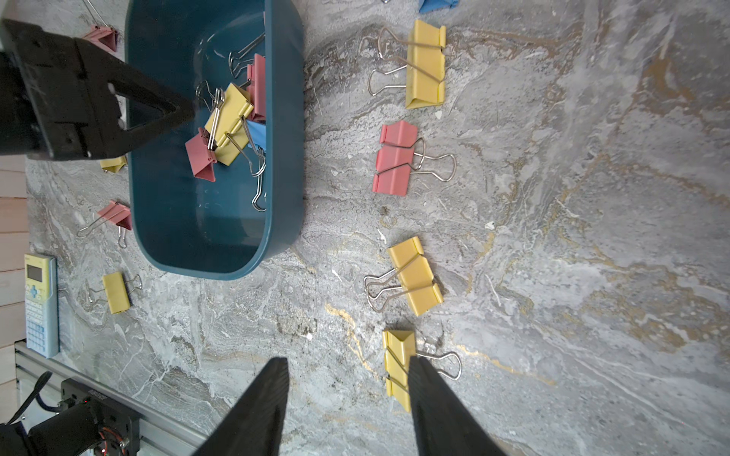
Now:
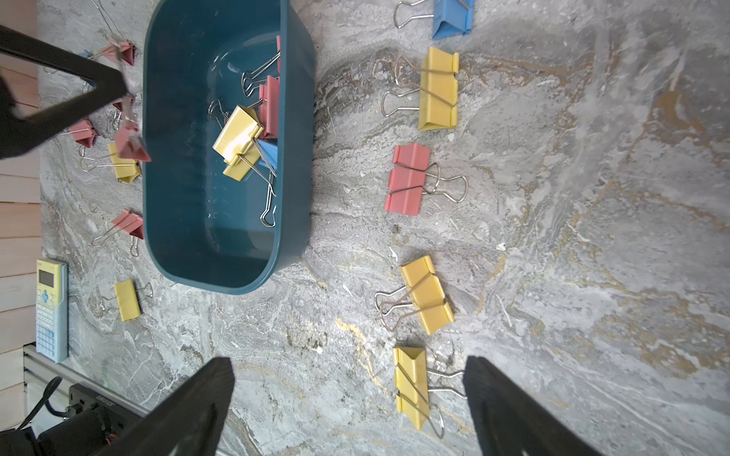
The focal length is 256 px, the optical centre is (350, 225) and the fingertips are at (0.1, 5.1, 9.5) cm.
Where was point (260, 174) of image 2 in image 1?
[249, 158]
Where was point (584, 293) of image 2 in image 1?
[573, 270]
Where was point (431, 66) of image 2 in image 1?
[417, 40]
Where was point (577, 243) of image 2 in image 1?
[566, 219]
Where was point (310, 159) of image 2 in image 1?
[297, 141]
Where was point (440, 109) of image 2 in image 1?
[427, 84]
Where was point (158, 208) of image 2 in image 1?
[143, 195]
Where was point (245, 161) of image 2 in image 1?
[234, 144]
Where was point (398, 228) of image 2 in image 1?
[386, 210]
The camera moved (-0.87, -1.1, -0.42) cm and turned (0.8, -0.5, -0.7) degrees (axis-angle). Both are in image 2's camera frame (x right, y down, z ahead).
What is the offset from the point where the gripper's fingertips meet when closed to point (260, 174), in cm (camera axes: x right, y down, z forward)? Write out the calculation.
Same point in image 1: (249, 158)
Lens distortion: small, but non-square pixels can throw off triangulation
Estimated depth ≈ 26.5 cm
Right of the camera ≈ -9.4 cm
Down from the camera ≈ -4.9 cm
From the fingertips = (right, down, depth) − fingertips = (-9.4, -4.9, 26.5) − (0.1, 5.1, 9.5) = (-9.5, -10.0, 17.0) cm
Between the fingers? no
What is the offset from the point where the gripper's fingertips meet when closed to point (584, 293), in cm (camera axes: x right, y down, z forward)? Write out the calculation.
Same point in image 1: (573, 270)
Lens distortion: small
Without the rotation = (573, 270) rotated by (-0.8, 0.5, 0.7) degrees = (577, 277)
Parallax in y = 277 − 293 = -16 px
Pixels from centre = 277 − 225 = 52 px
Depth = (focal length × move down − pixels from centre × move ahead) / parallax = (256 × (-1.1) − 52 × (-0.42)) / (-16) = (-281.6 − (-21.84)) / (-16) = -259.76 / (-16) = 16.2 cm
Right of the camera ≈ 14.9 cm
Down from the camera ≈ 4.1 cm
From the fingertips = (right, down, depth) − fingertips = (14.9, 4.1, 16.2) − (0.1, 5.1, 9.5) = (14.8, -1.0, 6.7) cm
Between the fingers? no
